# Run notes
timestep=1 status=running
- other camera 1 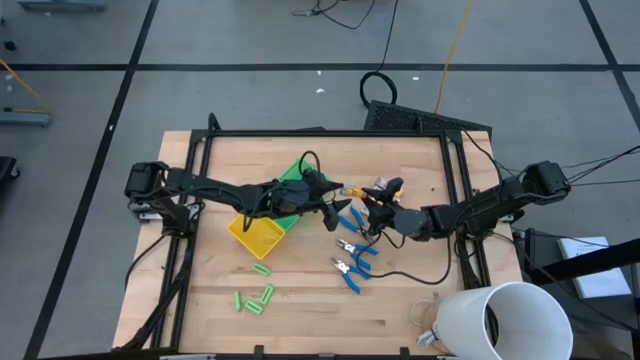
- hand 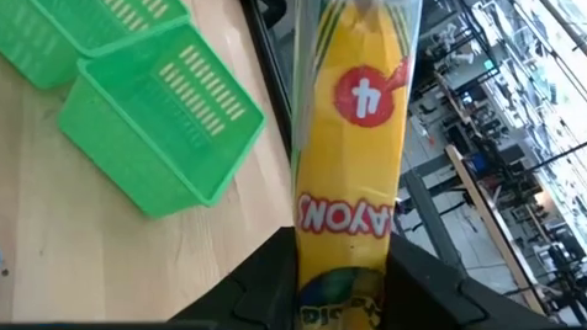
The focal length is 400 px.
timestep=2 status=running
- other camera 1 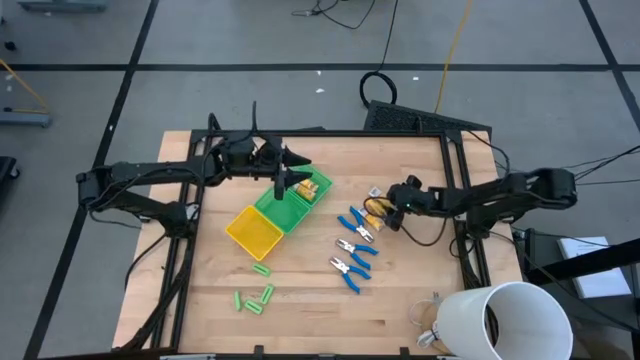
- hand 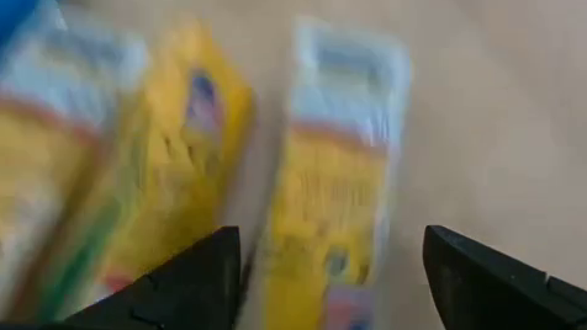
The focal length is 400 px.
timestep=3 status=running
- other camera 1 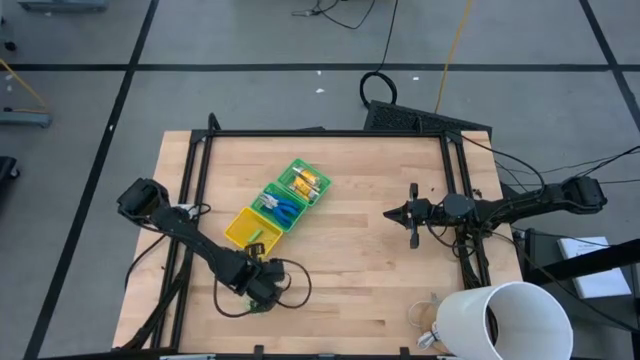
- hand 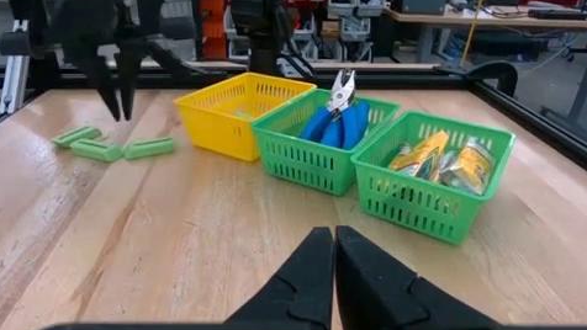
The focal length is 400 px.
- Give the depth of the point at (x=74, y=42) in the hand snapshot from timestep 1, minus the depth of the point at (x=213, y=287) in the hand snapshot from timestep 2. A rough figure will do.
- 0.14 m
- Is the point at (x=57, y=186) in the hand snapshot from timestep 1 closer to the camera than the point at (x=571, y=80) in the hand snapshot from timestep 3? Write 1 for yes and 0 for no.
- 1
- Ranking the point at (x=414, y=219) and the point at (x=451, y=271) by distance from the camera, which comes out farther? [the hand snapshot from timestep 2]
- the point at (x=414, y=219)
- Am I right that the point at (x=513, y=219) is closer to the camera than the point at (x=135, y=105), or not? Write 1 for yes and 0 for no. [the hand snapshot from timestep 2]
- 0
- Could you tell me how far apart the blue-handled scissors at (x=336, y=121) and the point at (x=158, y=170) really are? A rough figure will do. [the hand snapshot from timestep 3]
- approx. 0.20 m
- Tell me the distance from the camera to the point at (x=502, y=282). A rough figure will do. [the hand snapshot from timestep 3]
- approx. 0.29 m
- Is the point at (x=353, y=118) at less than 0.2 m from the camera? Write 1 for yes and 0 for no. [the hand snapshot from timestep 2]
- 1
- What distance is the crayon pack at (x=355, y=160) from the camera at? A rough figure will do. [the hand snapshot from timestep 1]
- approx. 0.08 m
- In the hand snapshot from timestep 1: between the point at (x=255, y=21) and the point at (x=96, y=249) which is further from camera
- the point at (x=255, y=21)
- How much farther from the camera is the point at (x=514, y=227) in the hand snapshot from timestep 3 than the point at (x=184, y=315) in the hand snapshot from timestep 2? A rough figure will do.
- 0.29 m
